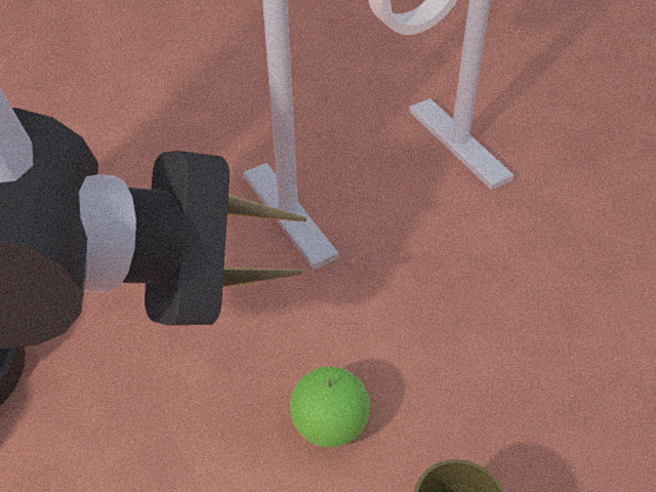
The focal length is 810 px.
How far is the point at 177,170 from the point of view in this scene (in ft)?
1.863

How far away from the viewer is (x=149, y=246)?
53.6 centimetres

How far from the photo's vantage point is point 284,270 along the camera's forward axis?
0.639 metres

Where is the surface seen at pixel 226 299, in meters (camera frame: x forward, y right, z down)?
(0.797, -0.101, 0.053)

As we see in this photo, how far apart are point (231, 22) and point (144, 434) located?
644mm

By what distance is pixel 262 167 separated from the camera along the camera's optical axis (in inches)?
35.77

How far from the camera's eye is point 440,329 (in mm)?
771

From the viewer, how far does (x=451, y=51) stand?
1.074m

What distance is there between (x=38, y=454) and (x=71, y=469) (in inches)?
1.36

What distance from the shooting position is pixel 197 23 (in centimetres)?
112.8

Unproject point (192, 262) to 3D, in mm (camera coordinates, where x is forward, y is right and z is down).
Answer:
(564, -95, 12)

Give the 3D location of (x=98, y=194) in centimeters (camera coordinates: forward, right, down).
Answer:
(51.4, -14.7, -3.3)

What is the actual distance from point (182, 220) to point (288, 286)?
0.267m

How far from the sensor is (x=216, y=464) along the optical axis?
679mm

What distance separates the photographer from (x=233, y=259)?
2.731ft
